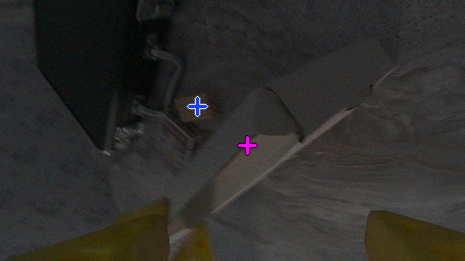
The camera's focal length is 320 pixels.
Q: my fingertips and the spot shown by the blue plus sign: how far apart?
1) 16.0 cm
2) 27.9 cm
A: 2
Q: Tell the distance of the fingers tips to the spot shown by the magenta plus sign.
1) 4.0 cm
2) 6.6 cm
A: 1
